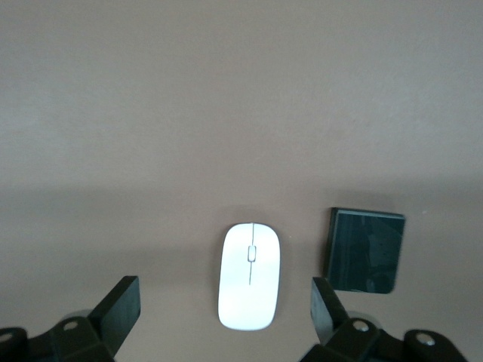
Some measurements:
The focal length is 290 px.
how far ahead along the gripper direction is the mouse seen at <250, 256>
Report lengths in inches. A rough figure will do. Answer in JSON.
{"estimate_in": 5}
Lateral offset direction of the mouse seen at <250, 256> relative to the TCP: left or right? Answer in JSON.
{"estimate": "right"}
